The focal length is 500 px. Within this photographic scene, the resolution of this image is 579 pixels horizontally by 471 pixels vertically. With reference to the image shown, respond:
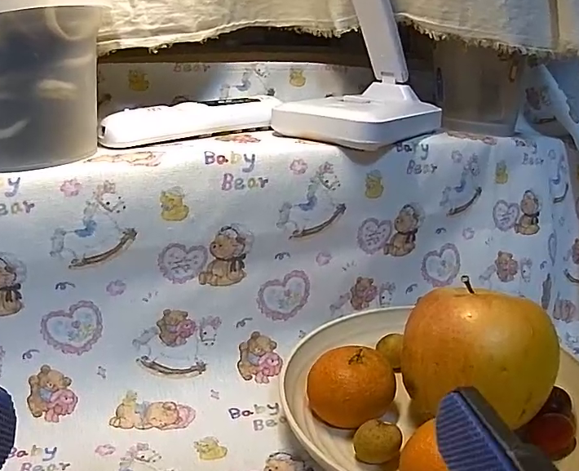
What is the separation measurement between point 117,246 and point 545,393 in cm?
24.3

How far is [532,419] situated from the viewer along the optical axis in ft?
0.781

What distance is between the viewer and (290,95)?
0.407m

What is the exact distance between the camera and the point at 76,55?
0.808 ft

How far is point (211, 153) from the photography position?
28.1 centimetres

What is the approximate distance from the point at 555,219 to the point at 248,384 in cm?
31.3

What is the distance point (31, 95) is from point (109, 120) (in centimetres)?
6.8

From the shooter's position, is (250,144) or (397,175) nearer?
(250,144)

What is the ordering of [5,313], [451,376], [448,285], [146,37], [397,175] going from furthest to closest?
[448,285] > [397,175] > [146,37] > [5,313] > [451,376]

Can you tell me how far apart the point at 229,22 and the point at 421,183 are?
0.595ft

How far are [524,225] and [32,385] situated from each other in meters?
0.388

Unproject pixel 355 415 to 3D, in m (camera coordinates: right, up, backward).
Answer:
(0.036, -0.094, -0.251)

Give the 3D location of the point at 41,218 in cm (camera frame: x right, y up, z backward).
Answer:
(-12.9, 0.9, -23.9)

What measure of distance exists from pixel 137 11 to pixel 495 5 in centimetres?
24.5

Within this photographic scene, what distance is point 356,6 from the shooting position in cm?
33.9

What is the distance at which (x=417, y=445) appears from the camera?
0.201 metres

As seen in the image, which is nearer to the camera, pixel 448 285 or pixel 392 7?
pixel 392 7

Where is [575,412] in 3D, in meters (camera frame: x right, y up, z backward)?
(0.177, -0.104, -0.255)

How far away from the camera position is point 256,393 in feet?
0.987

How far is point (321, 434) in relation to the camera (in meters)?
0.255

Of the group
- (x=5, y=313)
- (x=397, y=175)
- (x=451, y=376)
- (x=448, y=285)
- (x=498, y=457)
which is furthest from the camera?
(x=448, y=285)

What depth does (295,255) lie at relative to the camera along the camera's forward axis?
31.5 cm

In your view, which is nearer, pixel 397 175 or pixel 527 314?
pixel 527 314
